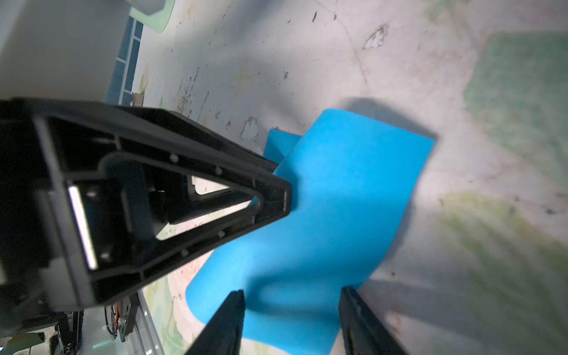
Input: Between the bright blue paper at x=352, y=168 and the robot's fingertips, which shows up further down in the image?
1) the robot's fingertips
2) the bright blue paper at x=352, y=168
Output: 1)
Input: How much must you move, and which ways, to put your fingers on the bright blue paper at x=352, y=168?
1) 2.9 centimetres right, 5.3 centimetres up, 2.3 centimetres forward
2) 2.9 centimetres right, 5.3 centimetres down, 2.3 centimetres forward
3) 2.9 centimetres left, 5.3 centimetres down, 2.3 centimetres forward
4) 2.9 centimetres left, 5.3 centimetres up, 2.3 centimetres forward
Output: 1)
